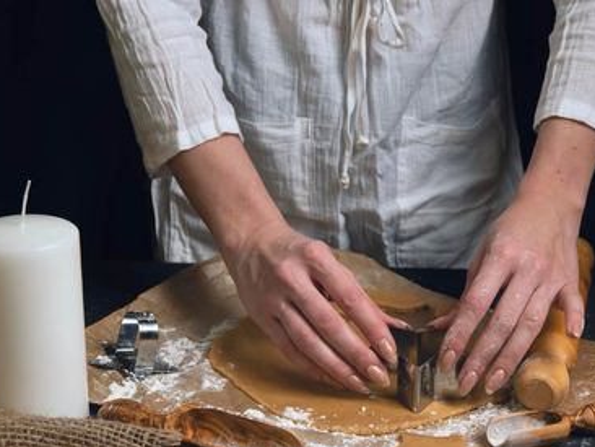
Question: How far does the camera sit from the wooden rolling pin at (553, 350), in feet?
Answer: 4.6 ft

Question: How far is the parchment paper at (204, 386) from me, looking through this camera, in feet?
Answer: 4.6 ft

